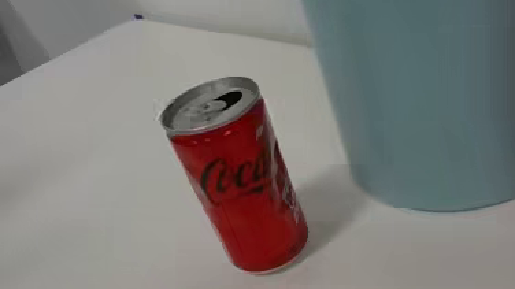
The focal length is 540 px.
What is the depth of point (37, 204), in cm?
44.6
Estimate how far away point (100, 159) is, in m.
0.482
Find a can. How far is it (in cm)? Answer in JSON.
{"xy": [237, 174], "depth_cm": 27.2}
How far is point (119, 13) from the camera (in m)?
0.848
